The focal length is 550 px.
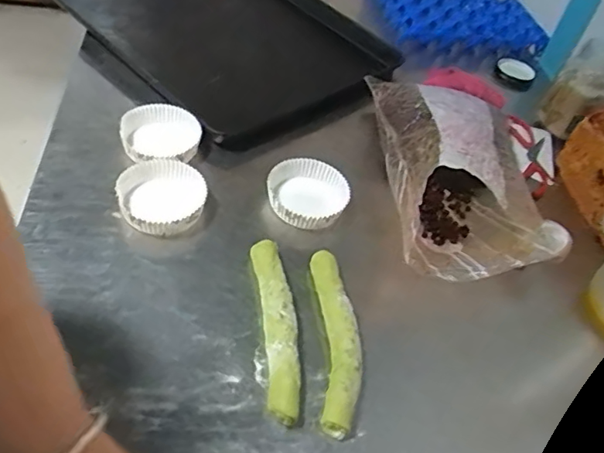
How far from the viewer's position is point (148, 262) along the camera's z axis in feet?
1.927

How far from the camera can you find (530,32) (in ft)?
3.302

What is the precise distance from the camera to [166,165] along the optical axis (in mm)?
655

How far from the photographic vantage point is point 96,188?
2.129ft

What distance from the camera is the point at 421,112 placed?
0.693 meters

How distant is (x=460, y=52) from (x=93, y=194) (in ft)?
2.449

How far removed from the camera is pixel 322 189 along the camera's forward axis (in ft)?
2.344

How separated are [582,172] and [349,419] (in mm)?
496

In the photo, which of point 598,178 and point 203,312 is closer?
point 203,312

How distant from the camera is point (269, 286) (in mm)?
560

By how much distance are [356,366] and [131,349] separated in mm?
211

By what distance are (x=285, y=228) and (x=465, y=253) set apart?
0.700ft

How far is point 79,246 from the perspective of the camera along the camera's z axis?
1.926 feet

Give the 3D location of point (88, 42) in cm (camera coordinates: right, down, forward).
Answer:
(-33.7, -29.2, 86.5)

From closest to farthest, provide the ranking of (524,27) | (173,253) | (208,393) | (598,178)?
(208,393) → (173,253) → (598,178) → (524,27)

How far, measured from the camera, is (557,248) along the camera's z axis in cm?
57.9

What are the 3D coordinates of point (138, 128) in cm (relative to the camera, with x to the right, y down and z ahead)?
(-21.5, -12.9, 72.0)

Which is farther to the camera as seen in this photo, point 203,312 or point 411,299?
point 411,299

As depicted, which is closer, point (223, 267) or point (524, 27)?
point (223, 267)

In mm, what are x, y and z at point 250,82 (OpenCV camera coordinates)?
(-90, -255, 967)

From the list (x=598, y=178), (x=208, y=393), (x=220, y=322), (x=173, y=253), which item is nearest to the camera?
(x=208, y=393)

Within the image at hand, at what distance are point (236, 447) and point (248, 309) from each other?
14.3 cm

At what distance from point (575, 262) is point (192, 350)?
1.549 ft
